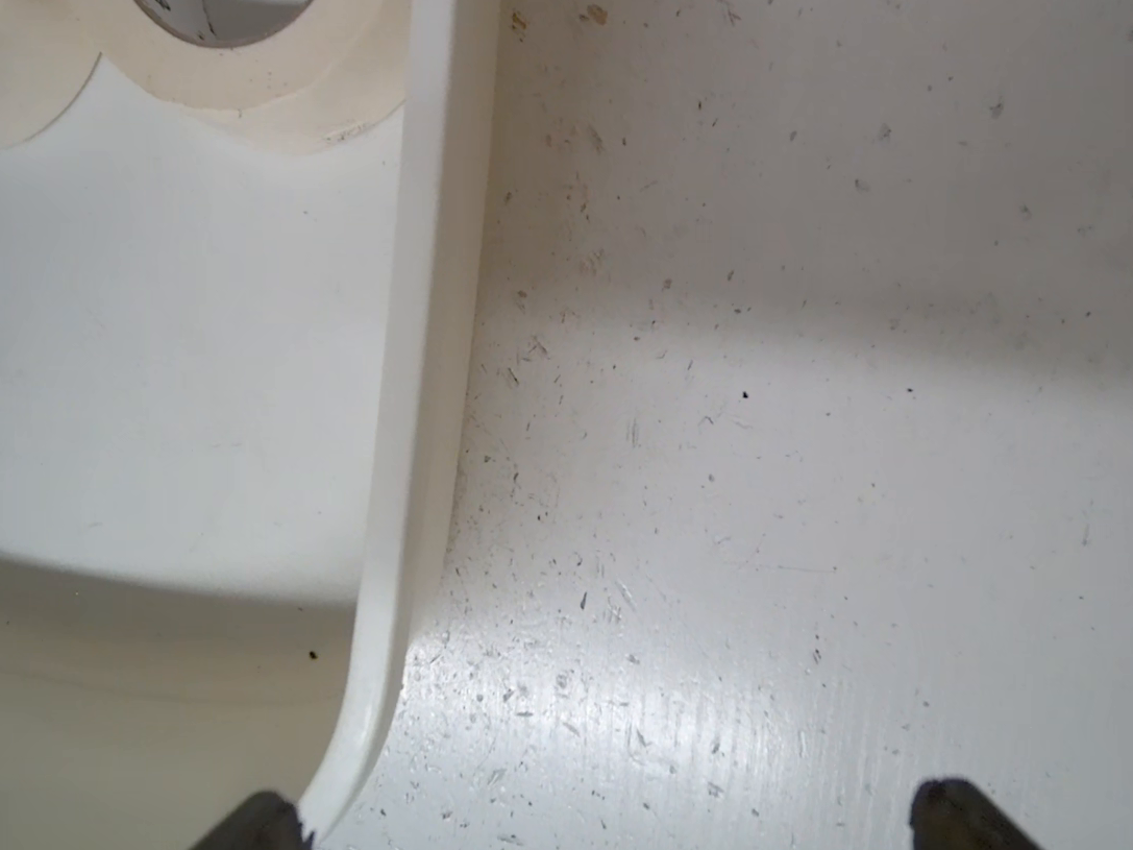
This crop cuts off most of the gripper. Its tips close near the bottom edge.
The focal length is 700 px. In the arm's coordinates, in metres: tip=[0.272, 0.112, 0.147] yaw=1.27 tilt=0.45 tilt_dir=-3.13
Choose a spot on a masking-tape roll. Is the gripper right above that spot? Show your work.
Masking-tape roll: pixel (284, 68)
Going straight down, the gripper lands at: (668, 590)
Offset right in the image ≈ -0.110 m
Offset up in the image ≈ 0.147 m
Image right, in the arm's axes = (cos(yaw), sin(yaw)) = (cos(1.27), sin(1.27)) = (0.296, 0.955)
Image up, in the arm's axes = (-sin(yaw), cos(yaw)) = (-0.955, 0.296)
Move = offset right × image right + offset up × image up = -0.110 × (0.296, 0.955) + 0.147 × (-0.955, 0.296) = (-0.173, -0.062) m
Goal = tip + move = (0.272, 0.112) + (-0.173, -0.062) = (0.099, 0.050) m
Length of the move = √((-0.173)² + (-0.062)²) = 0.184 m
Lined up (within 0.02 m)? 0.184 ≥ 0.02, so no
